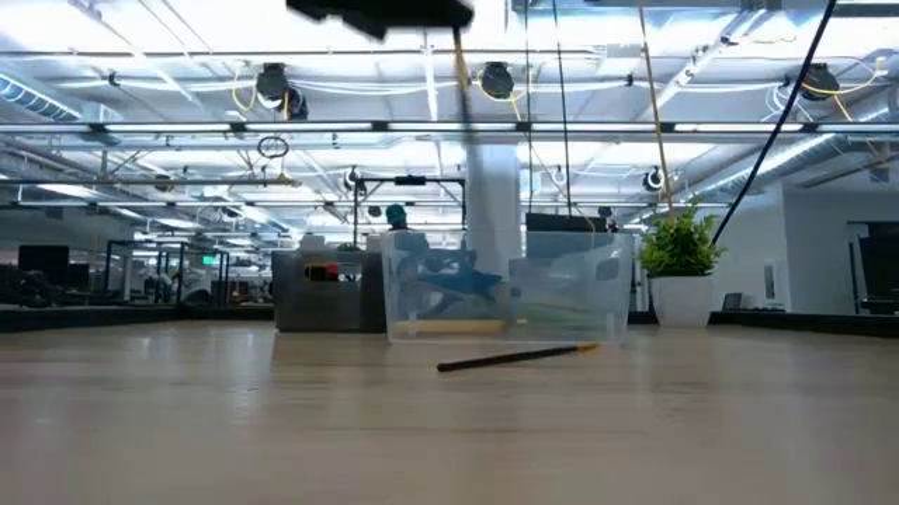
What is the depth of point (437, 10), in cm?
23.4
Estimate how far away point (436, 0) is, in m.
0.232
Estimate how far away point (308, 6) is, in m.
0.225
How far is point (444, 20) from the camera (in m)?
0.235
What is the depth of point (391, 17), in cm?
23.5
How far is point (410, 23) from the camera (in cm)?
24.7
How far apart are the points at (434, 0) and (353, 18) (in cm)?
5.4
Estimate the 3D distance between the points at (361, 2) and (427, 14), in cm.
3.4
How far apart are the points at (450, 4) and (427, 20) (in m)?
0.014
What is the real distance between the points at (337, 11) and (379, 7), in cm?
2.2
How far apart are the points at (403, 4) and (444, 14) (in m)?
0.021
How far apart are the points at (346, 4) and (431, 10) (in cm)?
4.3
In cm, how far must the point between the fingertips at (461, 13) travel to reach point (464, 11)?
0.2
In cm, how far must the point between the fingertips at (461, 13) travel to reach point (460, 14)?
0.4
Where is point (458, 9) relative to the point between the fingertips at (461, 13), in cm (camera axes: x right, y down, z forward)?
-0.2, 0.0, -0.4
